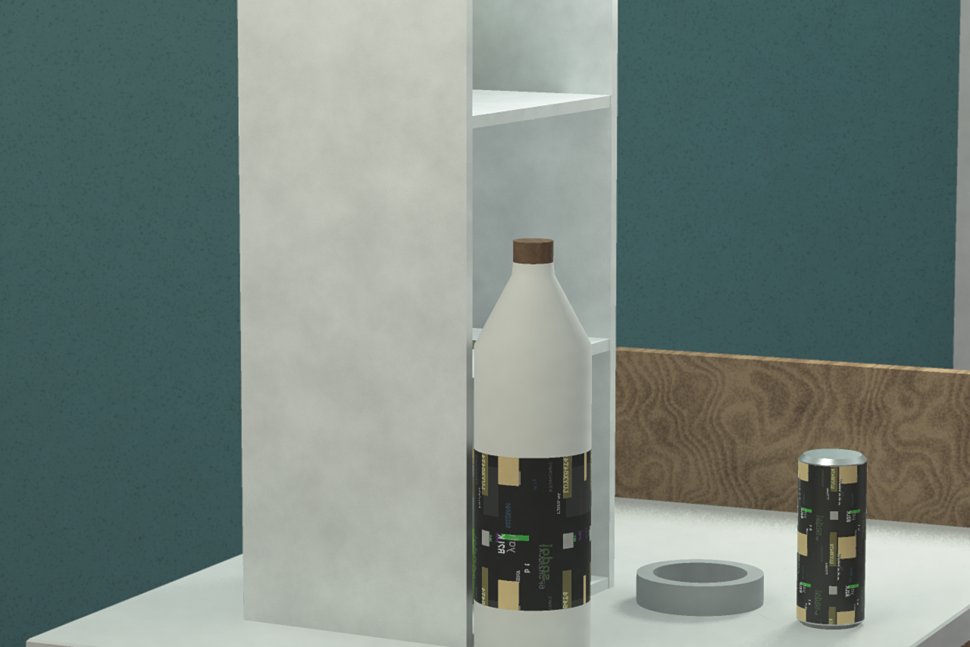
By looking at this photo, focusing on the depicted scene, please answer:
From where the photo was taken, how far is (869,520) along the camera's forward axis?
307.8 cm

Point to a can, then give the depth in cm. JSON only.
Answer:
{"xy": [831, 539], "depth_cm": 264.2}

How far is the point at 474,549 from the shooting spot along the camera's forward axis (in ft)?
8.451

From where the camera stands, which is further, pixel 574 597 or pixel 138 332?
pixel 138 332

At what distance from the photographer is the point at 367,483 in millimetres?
2617

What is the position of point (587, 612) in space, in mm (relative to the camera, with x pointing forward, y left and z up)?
(2571, -77, -217)

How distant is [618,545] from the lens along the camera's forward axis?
2967 mm

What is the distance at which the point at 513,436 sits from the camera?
252.5 centimetres

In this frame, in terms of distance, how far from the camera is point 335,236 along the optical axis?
2603 mm

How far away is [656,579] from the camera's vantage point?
272.1 centimetres

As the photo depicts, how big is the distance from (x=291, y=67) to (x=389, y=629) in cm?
43.5

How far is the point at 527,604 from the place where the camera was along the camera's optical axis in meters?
2.540

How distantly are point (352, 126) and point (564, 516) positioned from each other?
13.15 inches

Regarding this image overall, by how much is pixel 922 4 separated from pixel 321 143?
3233 millimetres

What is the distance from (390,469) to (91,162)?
285.0cm

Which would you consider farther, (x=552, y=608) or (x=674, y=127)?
(x=674, y=127)

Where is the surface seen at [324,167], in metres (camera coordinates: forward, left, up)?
(2.600, 0.121, 0.118)
